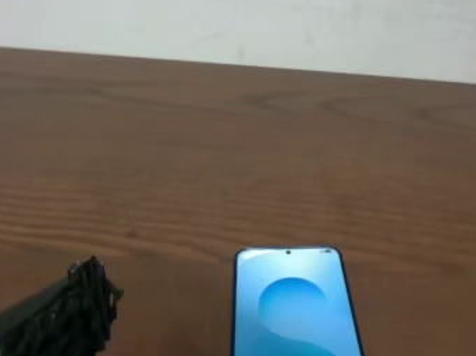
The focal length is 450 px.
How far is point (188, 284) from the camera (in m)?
0.30
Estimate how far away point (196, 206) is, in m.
0.36
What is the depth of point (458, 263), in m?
0.34
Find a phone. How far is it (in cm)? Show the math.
Location: (297, 351)
Edge pixels: (234, 317), (354, 317)
Size in pixels = 354 − 234 = 120 px
Real size ≈ 7.3 cm
Depth = focal length × real size / size in pixels = 450 × 7.3 / 120 = 27.4 cm
